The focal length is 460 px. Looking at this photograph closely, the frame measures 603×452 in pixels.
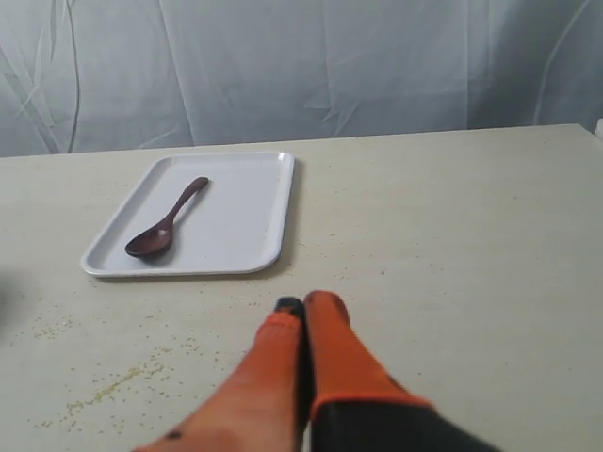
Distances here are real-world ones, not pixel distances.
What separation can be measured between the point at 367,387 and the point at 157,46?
29.84 inches

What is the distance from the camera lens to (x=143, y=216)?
533 mm

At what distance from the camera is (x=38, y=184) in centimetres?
62.5

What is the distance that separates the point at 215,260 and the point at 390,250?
0.169 metres

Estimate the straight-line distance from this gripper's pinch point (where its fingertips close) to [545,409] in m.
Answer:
0.249

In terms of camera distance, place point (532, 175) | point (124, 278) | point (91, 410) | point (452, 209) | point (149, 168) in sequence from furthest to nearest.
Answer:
point (149, 168) > point (532, 175) > point (452, 209) > point (124, 278) > point (91, 410)

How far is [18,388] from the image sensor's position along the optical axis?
1.115ft

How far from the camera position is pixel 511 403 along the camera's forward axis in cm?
29.9

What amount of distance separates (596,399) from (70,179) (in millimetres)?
622

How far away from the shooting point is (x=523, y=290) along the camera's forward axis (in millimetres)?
385

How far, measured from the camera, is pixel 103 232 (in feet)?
1.619

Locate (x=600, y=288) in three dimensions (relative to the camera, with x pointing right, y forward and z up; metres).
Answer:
(0.243, 0.380, -0.067)

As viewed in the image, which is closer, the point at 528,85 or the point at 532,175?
the point at 532,175

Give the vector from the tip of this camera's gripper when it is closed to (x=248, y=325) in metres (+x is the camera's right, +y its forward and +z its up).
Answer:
(-0.044, 0.254, -0.062)

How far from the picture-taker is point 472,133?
2.169 feet

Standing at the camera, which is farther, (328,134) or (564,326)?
(328,134)

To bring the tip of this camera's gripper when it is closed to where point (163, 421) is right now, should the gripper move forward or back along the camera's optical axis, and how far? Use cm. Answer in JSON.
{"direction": "forward", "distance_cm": 18.8}

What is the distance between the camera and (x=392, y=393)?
2.93 inches

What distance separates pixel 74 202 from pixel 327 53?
42.8 centimetres

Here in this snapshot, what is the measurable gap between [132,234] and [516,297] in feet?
1.239

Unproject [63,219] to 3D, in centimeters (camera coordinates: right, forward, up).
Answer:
(-27.3, 54.0, -1.5)

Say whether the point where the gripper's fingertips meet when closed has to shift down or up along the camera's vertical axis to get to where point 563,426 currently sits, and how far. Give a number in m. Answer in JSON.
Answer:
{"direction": "down", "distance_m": 0.099}

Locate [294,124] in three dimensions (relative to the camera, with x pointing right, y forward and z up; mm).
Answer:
(-10, 799, 141)

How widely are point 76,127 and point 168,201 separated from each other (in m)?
0.381

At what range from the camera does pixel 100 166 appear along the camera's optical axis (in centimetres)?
66.0

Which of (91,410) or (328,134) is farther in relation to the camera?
(328,134)

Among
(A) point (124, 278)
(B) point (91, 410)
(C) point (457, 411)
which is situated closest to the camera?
(C) point (457, 411)
